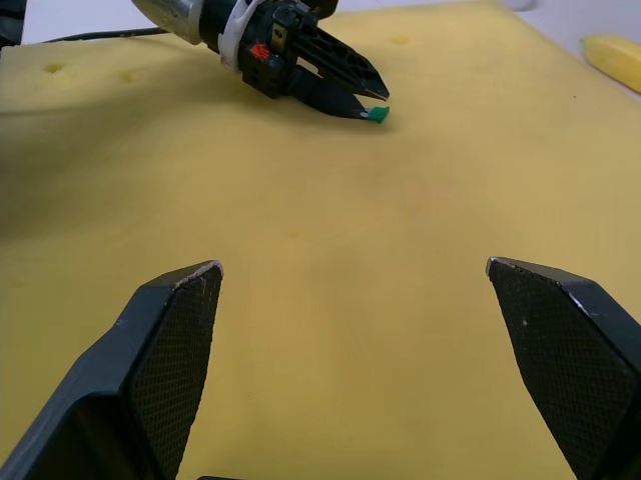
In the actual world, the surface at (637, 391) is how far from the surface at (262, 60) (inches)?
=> 11.4 in
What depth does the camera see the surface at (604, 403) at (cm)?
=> 6.2 cm
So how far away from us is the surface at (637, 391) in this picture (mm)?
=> 57 mm
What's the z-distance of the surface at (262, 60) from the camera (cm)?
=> 28.6 cm
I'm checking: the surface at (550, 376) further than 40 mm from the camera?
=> yes
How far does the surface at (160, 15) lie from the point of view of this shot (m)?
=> 0.301 m
